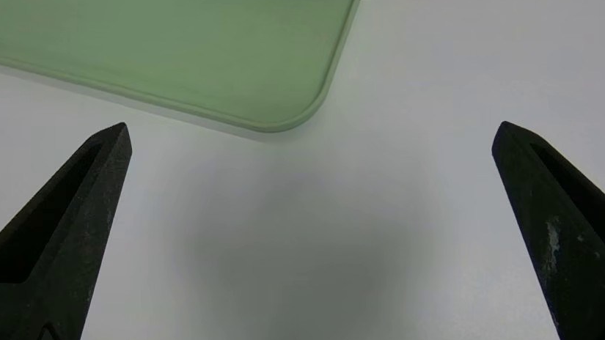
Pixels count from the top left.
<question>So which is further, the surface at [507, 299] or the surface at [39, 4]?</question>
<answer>The surface at [39, 4].</answer>
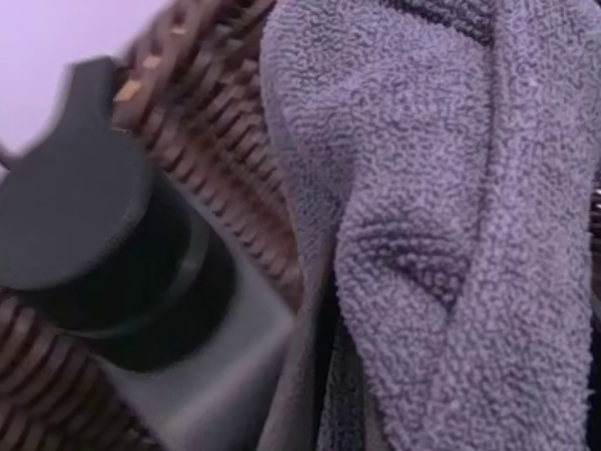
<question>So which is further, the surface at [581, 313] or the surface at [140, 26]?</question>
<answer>The surface at [140, 26].</answer>
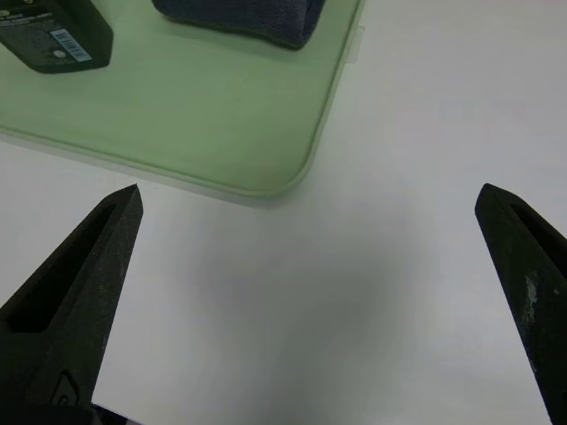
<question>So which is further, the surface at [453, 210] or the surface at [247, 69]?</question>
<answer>The surface at [247, 69].</answer>
